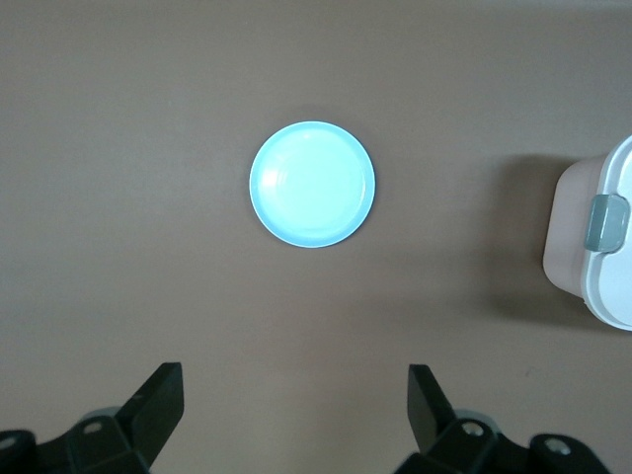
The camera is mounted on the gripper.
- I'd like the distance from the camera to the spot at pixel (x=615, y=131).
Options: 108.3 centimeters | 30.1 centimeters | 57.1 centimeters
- 57.1 centimeters
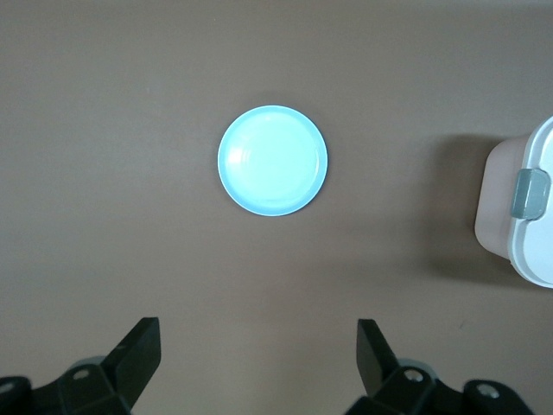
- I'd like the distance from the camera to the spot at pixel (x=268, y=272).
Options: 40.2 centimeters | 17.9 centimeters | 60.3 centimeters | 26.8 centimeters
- 60.3 centimeters
